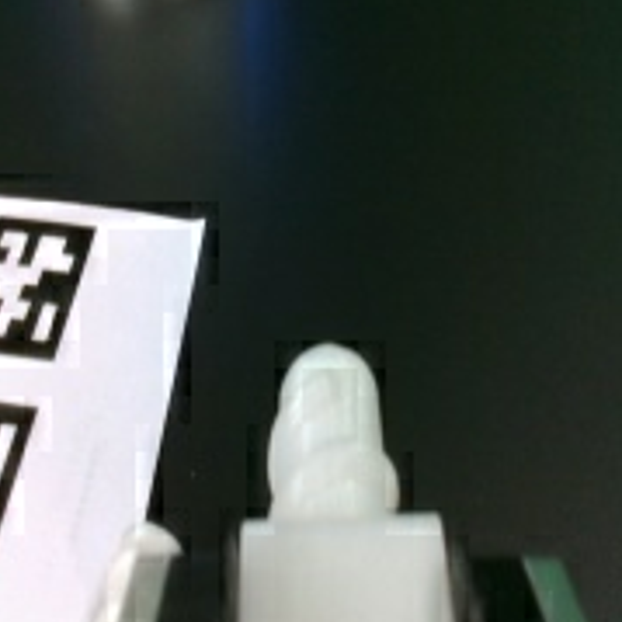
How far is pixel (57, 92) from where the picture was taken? 302 millimetres
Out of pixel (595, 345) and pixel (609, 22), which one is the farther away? pixel (609, 22)
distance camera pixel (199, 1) 351 millimetres
